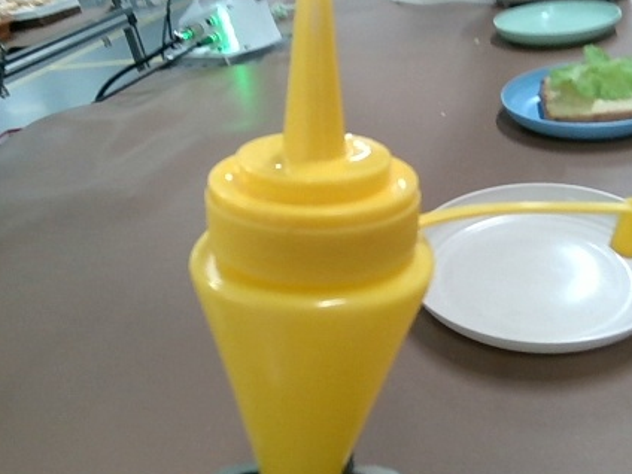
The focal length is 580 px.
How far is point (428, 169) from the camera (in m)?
0.608
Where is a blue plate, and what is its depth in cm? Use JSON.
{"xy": [520, 94], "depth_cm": 70.1}
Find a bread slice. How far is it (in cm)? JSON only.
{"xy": [559, 106], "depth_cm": 63.7}
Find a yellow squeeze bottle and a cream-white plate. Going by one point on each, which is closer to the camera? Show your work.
Yellow squeeze bottle: pixel (312, 261), depth ≈ 9.3 cm
Cream-white plate: pixel (523, 283), depth ≈ 42.4 cm
Compare the depths: 9.3 < 42.4
Answer: yellow squeeze bottle
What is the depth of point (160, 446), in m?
0.356
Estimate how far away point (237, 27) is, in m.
1.091
